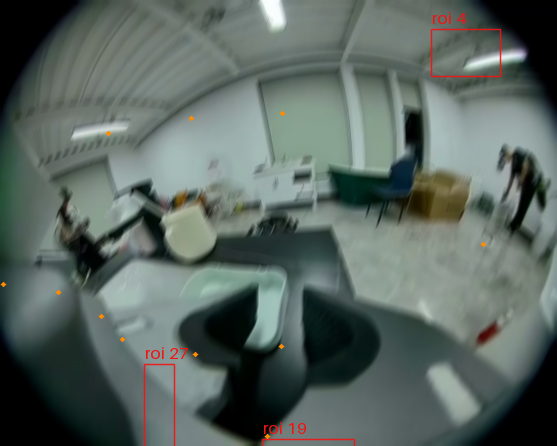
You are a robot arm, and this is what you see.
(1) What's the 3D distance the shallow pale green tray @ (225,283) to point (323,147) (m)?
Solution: 2.78 m.
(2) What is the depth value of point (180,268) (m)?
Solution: 0.22 m.
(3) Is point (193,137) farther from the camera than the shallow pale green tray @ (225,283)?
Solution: Yes.
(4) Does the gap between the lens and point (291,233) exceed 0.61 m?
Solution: No.
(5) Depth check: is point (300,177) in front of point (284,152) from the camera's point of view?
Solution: Yes.
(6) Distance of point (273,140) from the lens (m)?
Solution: 2.36 m.
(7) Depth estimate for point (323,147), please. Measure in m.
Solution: 2.29 m.
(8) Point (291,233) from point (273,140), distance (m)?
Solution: 2.66 m.
